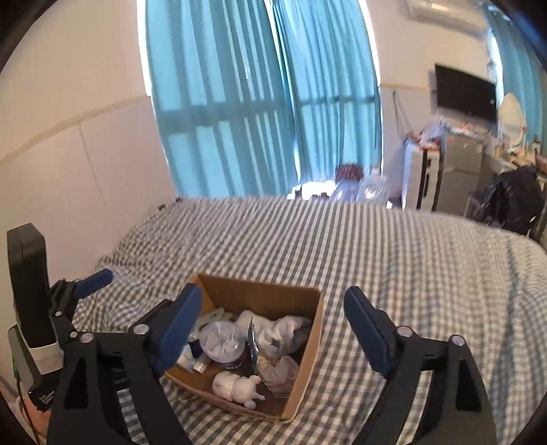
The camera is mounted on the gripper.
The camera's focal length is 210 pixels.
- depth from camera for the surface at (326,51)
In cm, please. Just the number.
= 146.4
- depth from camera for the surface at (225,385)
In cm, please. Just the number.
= 22.6
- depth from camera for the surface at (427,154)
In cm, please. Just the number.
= 120.6
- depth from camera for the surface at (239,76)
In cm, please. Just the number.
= 112.4
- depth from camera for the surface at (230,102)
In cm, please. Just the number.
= 111.4
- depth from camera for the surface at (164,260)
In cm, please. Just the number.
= 52.4
